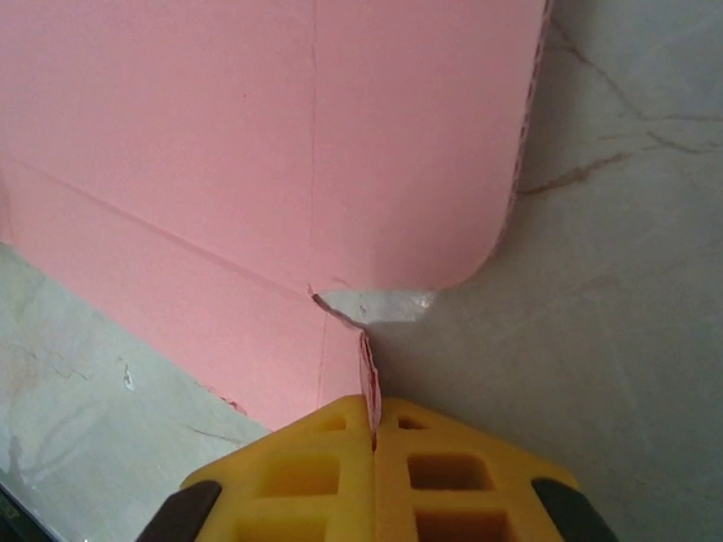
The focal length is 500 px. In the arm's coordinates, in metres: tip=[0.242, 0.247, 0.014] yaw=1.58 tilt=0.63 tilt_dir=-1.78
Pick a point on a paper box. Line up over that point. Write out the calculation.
Paper box: at (284, 124)
Spot straight below the gripper: (388, 413)
Offset right in the picture ≈ -0.020 m
Offset up in the picture ≈ 0.054 m
Picture right, in the arm's axes = (cos(yaw), sin(yaw)) = (cos(1.58), sin(1.58)) = (-0.009, 1.000)
Picture up, in the arm's axes = (-sin(yaw), cos(yaw)) = (-1.000, -0.009)
Move = offset right × picture right + offset up × picture up = -0.020 × (-0.009, 1.000) + 0.054 × (-1.000, -0.009) = (-0.054, -0.020) m
Goal = tip + move = (0.242, 0.247) + (-0.054, -0.020) = (0.188, 0.227) m
Length of the move = √((-0.054)² + (-0.020)²) = 0.058 m
Lined up already (within 0.02 m)? 0.058 ≥ 0.02, so no
